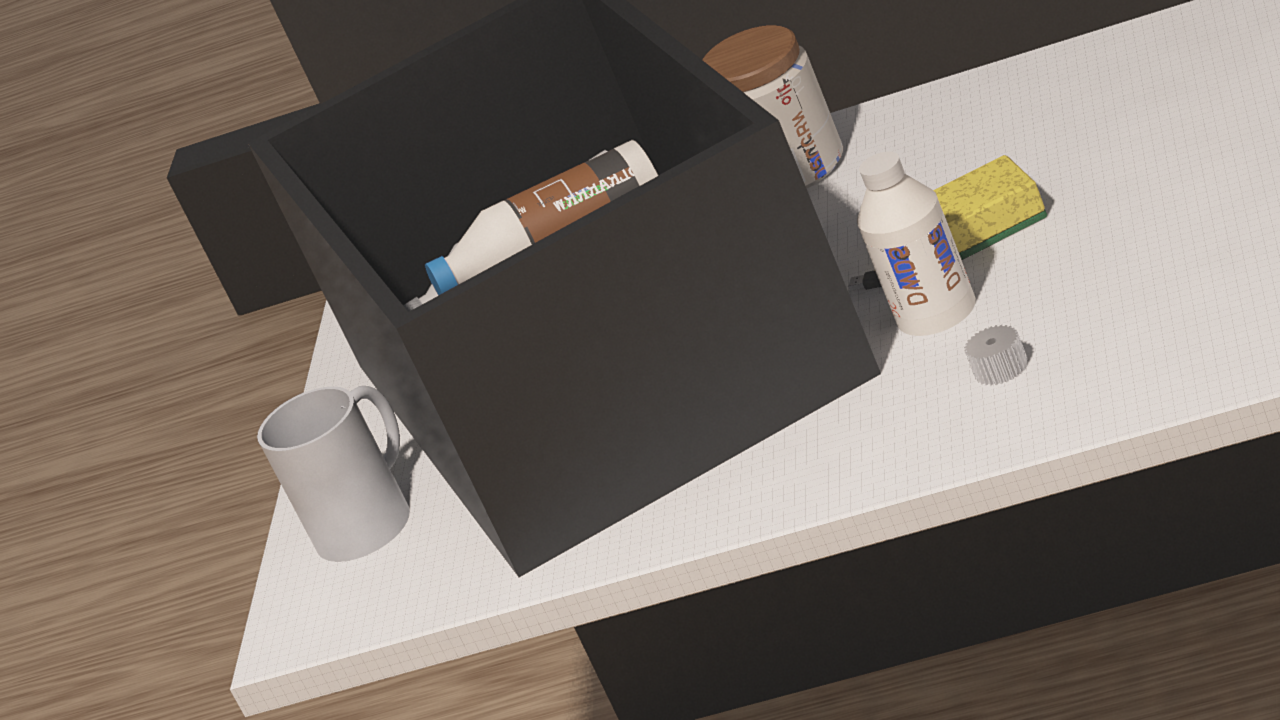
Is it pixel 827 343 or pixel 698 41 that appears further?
pixel 698 41

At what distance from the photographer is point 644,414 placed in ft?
7.46

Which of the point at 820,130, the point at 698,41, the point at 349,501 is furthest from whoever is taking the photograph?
the point at 698,41

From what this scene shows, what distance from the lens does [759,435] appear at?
231.6 centimetres

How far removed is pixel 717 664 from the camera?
3250 millimetres

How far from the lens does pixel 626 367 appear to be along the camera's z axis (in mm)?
2256

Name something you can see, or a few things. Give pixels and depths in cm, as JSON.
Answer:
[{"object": "sponge", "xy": [990, 205], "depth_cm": 240.9}, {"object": "gear", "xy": [996, 355], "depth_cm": 225.3}]

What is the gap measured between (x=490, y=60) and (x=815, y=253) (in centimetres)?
40.4

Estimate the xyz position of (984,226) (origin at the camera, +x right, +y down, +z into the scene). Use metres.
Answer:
(0.257, -0.099, 2.415)

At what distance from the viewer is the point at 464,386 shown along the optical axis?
7.269 ft

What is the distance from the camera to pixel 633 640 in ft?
10.62

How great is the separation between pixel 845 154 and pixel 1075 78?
0.637 feet

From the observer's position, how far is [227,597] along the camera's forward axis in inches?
150.45

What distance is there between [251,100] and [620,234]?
2.87 metres

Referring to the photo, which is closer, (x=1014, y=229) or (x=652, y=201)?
(x=652, y=201)

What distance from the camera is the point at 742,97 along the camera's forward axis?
227.4cm

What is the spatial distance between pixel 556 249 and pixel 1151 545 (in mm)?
1123

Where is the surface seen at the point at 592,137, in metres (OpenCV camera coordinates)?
(-0.038, -0.180, 2.614)
